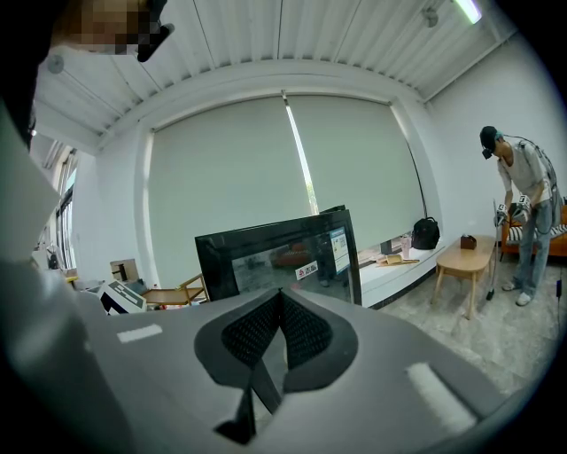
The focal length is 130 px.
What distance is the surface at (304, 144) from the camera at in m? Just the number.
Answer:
1.26
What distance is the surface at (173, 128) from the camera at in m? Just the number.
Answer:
1.17
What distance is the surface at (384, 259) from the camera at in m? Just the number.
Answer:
1.35
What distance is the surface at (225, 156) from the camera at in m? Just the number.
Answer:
1.20
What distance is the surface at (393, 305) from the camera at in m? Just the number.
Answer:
1.10
